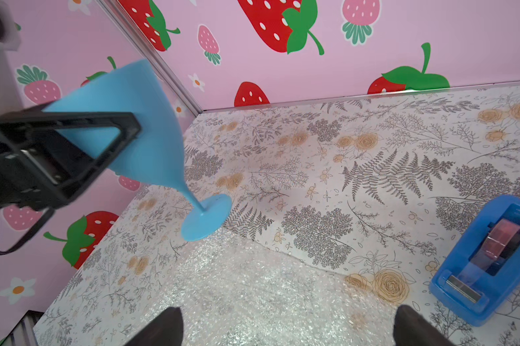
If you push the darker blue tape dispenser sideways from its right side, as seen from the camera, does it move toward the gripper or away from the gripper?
toward the gripper

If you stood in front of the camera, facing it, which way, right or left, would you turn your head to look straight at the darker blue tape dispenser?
left

